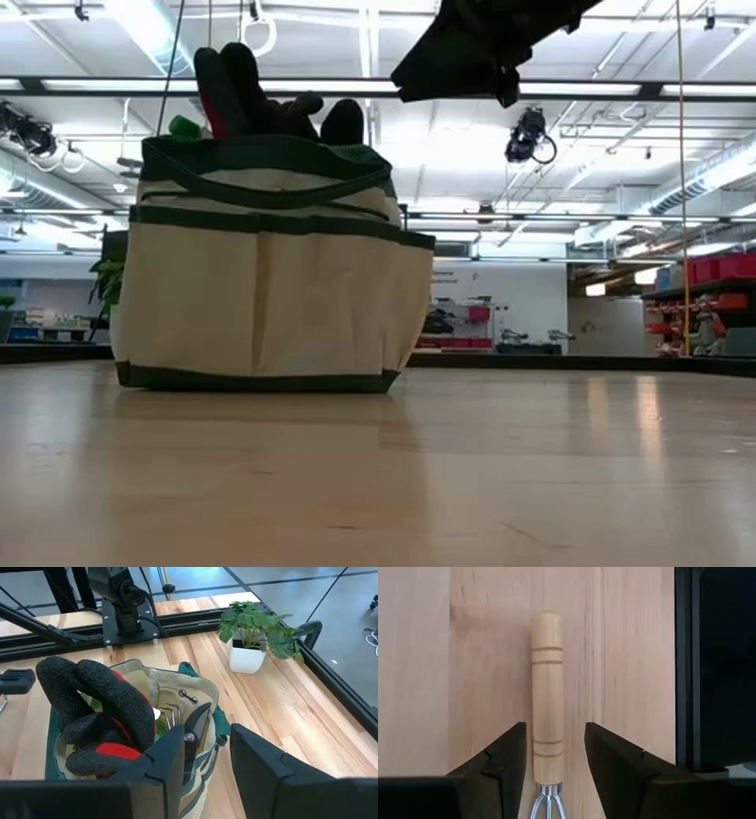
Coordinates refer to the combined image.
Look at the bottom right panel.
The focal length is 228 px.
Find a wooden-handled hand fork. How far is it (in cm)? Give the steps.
Location: (546, 672)
Edge pixels: (532, 715), (563, 715)
Apparent span = 563 - 532 = 31 px
Actual span: about 1.8 cm
Depth = focal length * actual span / apparent span = 228 * 1.8 / 31 = 13.2 cm
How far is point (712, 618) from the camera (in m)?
0.170
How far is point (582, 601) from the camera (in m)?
0.147
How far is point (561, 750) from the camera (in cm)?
13.5
